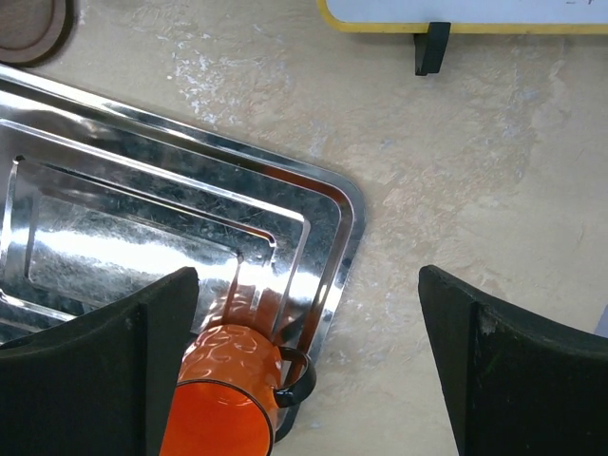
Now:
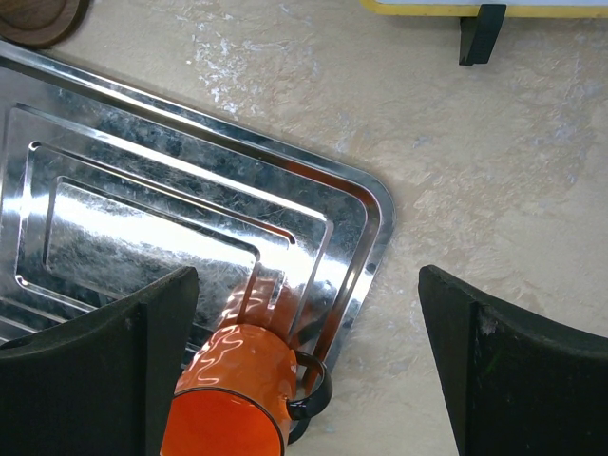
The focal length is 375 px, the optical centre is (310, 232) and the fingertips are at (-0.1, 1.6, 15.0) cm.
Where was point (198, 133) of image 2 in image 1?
[179, 143]
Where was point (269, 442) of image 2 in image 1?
[258, 433]
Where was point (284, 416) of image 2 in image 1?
[272, 405]
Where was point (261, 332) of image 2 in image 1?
[246, 331]
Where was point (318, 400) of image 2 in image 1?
[303, 388]
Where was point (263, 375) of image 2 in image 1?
[251, 368]
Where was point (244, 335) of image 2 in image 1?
[230, 334]
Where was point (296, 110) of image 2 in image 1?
[272, 119]
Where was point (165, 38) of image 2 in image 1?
[147, 56]
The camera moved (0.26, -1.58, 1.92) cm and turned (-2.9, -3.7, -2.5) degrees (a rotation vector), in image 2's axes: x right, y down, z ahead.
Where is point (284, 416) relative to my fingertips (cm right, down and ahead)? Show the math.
Match in image 1: (272, 405)
Lens distortion: small
Corrected for the turn = (272, 405) rotated by (2.9, 3.7, 2.5) degrees = (290, 380)
Shift in y = 380 - 416 = -36 px
Pixels from centre = 380 - 232 = 148 px
Depth = (focal length * move down - pixels from centre * move ahead) / shift = (375 * (-1.58) - 148 * 1.92) / (-36) = (-592.5 - 284.16) / (-36) = -876.66 / (-36) = 24.4 cm
Right of the camera = (x - centre x) * depth / focal length = (284 - 310) * 24.4 / 375 = -1.7 cm
Down from the camera = (y - centre y) * depth / focal length = (416 - 232) * 24.4 / 375 = 12.0 cm
Offset = (right, down, depth) - fingertips = (-1.7, 12.0, 24.4) - (-0.1, 1.6, 15.0) = (-1.6, 10.4, 9.4) cm
Between the fingers? no
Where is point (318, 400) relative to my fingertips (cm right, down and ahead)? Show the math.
Match in image 1: (303, 388)
Lens distortion: small
Corrected for the turn = (303, 388) rotated by (2.9, 3.7, 2.5) degrees = (321, 366)
Shift in y = 366 - 400 = -34 px
Pixels from centre = 366 - 232 = 134 px
Depth = (focal length * move down - pixels from centre * move ahead) / shift = (375 * (-1.58) - 134 * 1.92) / (-34) = (-592.5 - 257.28) / (-34) = -849.78 / (-34) = 25.0 cm
Right of the camera = (x - centre x) * depth / focal length = (318 - 310) * 25.0 / 375 = 0.5 cm
Down from the camera = (y - centre y) * depth / focal length = (400 - 232) * 25.0 / 375 = 11.2 cm
Offset = (right, down, depth) - fingertips = (0.5, 11.2, 25.0) - (-0.1, 1.6, 15.0) = (0.6, 9.6, 10.0) cm
Between the fingers? no
